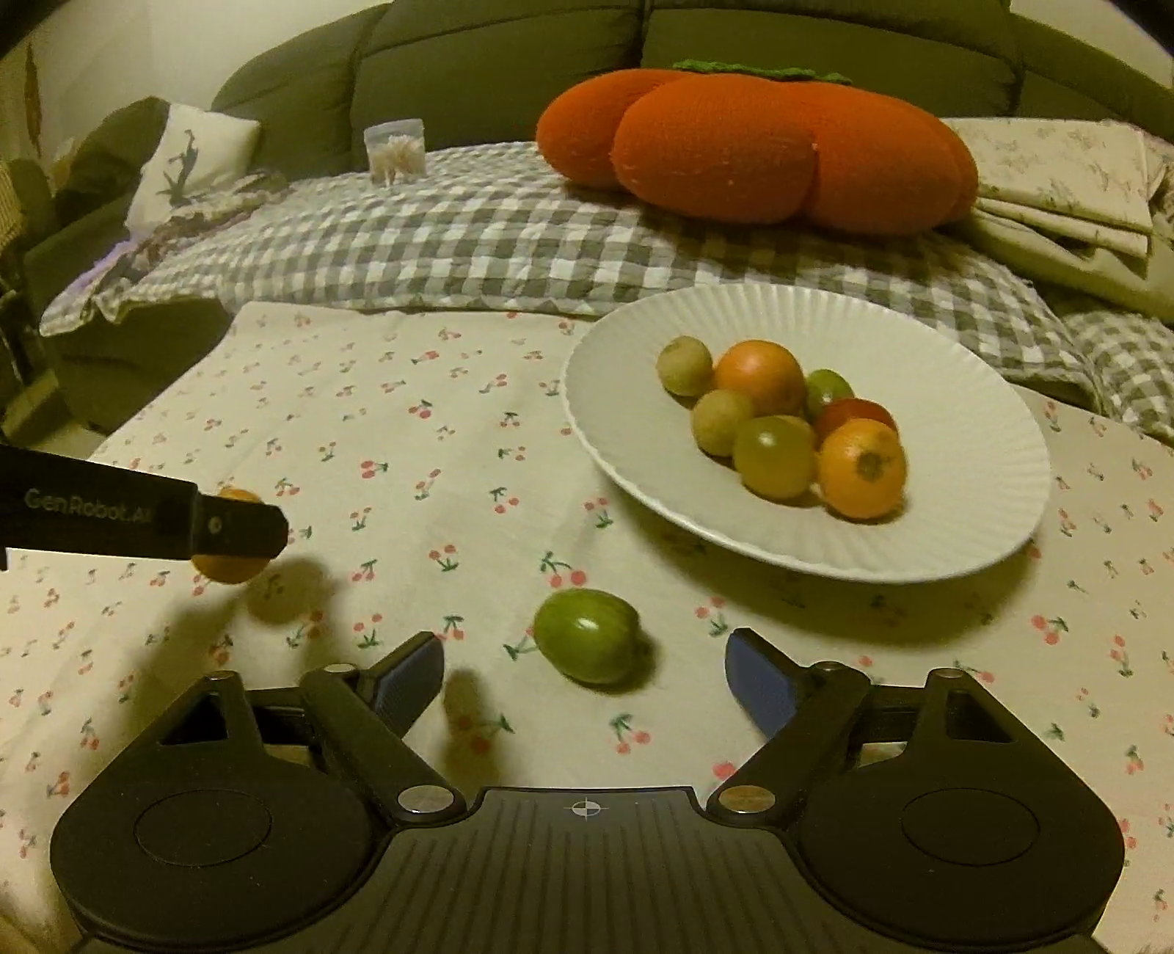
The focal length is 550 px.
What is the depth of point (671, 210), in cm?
32.9
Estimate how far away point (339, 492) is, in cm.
23.3
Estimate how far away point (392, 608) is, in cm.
18.3
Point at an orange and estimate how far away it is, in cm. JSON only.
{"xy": [862, 455], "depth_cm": 16.5}
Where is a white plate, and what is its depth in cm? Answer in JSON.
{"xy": [980, 475], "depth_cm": 18.0}
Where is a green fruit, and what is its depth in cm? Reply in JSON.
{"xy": [588, 634], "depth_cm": 15.0}
